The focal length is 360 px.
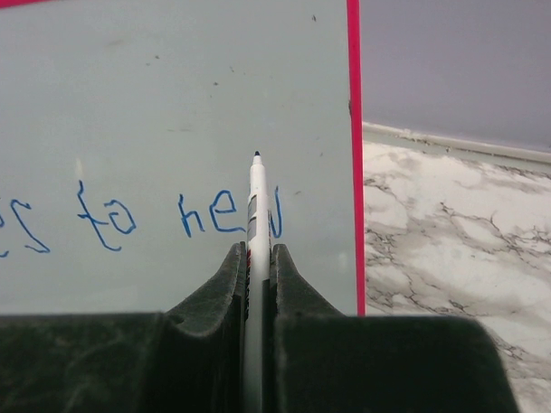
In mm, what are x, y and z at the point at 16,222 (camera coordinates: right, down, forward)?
(-188, 12, 256)

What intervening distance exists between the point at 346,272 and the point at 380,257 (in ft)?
0.461

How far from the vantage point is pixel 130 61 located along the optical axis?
0.191m

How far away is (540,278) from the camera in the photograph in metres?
0.335

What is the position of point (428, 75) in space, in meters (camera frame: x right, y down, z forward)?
(0.186, -0.160, 0.426)

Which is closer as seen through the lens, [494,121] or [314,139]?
[314,139]

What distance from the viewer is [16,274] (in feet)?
0.926

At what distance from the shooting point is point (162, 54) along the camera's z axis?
0.188 metres

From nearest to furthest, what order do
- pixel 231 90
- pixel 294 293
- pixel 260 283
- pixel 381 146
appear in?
pixel 294 293, pixel 260 283, pixel 231 90, pixel 381 146

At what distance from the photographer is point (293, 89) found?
7.51 inches

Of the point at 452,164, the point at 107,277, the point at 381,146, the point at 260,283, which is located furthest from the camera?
the point at 381,146

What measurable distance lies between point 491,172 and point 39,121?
45.3 cm

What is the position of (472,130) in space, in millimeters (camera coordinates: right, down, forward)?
(258, -100, 458)

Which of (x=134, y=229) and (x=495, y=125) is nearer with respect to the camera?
(x=134, y=229)

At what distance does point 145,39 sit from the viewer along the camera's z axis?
18.5cm

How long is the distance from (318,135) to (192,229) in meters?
0.106

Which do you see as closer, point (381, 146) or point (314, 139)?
point (314, 139)

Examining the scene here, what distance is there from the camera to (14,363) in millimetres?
32

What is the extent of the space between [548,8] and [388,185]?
0.225 meters

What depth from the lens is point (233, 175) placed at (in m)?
0.220

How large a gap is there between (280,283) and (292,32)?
0.439ft

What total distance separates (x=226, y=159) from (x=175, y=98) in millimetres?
45

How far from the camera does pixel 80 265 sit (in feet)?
0.885
